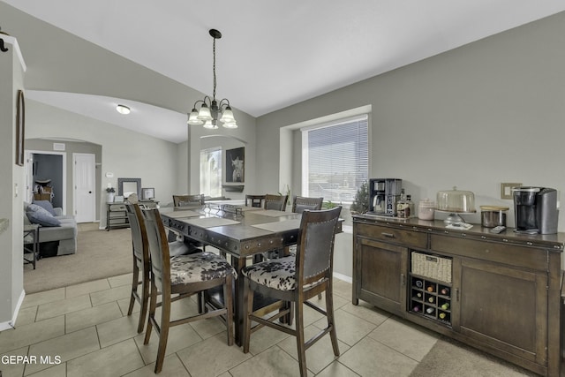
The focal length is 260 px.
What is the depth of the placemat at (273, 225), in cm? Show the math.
Endpoints: (252, 226), (299, 218)
True size: about 36.5 cm
Size in pixels = sqrt((299 - 252)^2 + (226 - 218)^2) = 48 px
Depth = focal length * true size / size in pixels = 260 * 36.5 / 48 = 197.7 cm
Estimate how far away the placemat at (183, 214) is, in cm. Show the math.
Endpoints: (160, 212), (201, 215)
True size: about 40.8 cm
Size in pixels = sqrt((201 - 160)^2 + (215 - 212)^2) = 41 px
Depth = focal length * true size / size in pixels = 260 * 40.8 / 41 = 258.7 cm
